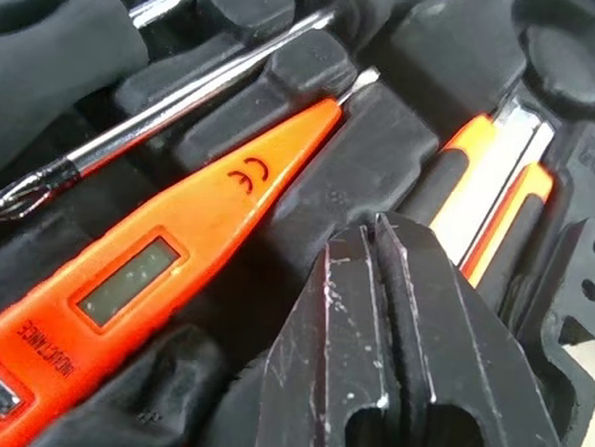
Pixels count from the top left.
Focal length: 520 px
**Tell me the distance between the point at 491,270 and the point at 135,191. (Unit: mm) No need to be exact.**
76 mm

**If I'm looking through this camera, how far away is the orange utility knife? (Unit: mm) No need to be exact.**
120 mm

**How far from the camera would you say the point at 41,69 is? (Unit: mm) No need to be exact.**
93 mm

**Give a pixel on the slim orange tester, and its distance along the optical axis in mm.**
170,258, 90 mm

